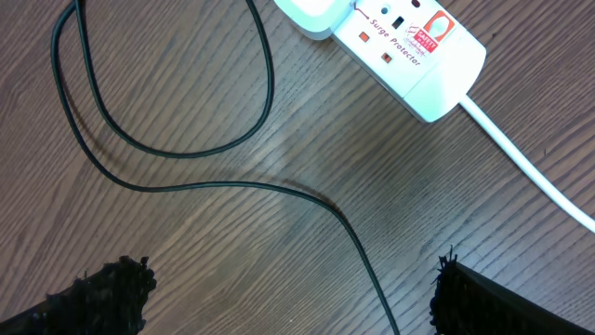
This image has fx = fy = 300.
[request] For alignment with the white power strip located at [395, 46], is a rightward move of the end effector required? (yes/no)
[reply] yes
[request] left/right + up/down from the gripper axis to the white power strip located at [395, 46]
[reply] Shift 7.2 centimetres right and 5.9 centimetres up.
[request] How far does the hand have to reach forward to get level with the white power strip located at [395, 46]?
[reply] Around 16.1 centimetres to go.
